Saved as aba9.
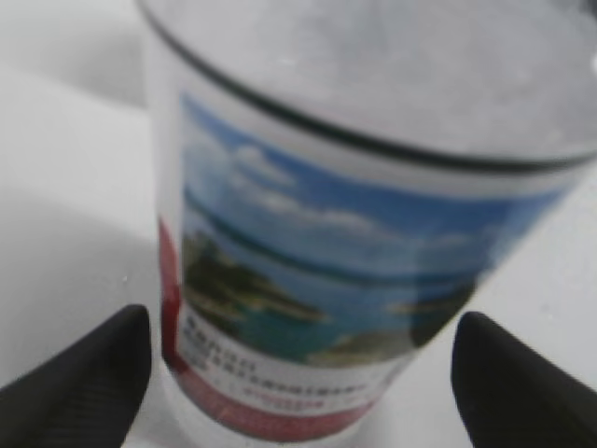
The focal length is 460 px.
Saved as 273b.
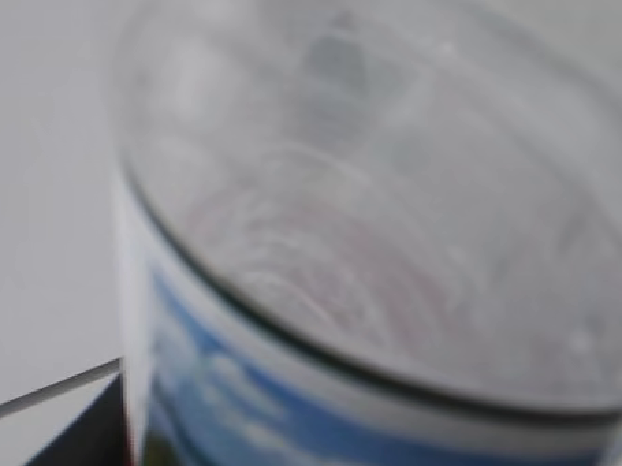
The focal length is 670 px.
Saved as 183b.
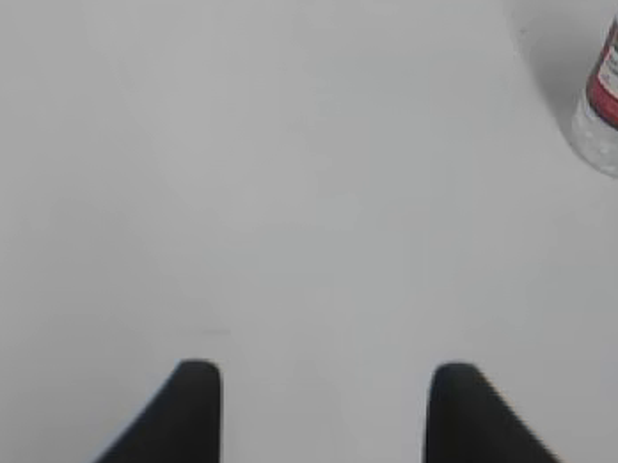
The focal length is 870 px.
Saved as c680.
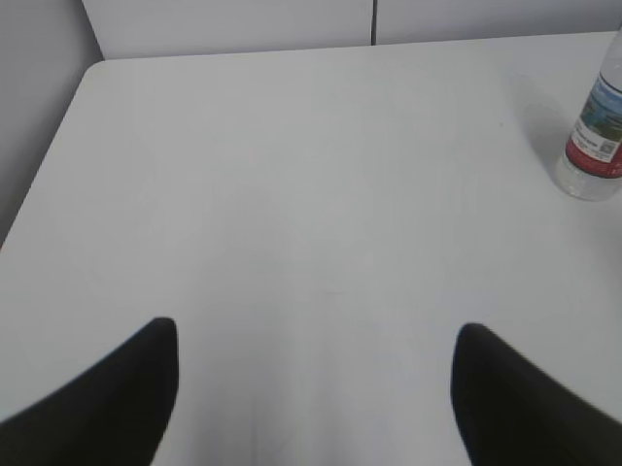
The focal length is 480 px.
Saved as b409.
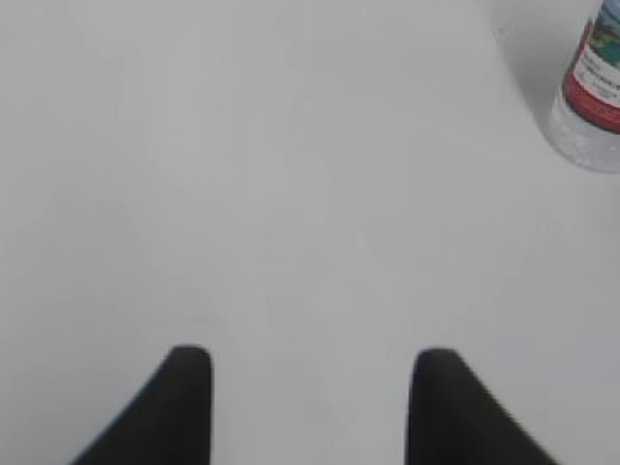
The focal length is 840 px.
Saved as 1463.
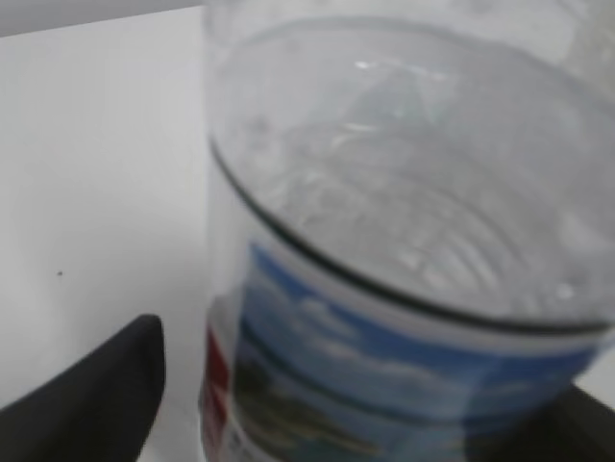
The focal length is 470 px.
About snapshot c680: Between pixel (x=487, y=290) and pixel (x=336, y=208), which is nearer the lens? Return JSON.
{"result": "pixel (x=487, y=290)"}
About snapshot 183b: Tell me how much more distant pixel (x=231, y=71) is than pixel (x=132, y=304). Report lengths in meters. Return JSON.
{"result_m": 0.116}
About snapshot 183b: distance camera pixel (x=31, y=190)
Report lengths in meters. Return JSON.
{"result_m": 0.459}
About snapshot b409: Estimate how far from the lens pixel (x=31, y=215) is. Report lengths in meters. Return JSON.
{"result_m": 0.442}
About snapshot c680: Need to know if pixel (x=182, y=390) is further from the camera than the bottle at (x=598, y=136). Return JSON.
{"result": false}
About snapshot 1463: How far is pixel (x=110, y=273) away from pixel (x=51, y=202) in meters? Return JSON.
{"result_m": 0.051}
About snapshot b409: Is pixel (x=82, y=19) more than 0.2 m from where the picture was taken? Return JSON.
{"result": true}
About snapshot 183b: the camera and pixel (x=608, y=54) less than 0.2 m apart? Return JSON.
{"result": false}
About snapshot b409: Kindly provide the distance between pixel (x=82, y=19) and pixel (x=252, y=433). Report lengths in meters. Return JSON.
{"result_m": 0.317}
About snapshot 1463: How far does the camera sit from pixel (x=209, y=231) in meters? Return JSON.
{"result_m": 0.211}
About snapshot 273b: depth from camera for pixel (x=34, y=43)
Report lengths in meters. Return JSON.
{"result_m": 0.298}
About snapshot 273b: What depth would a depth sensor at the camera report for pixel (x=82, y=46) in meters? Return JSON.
{"result_m": 0.309}
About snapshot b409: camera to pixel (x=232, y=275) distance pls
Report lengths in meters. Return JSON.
{"result_m": 0.426}
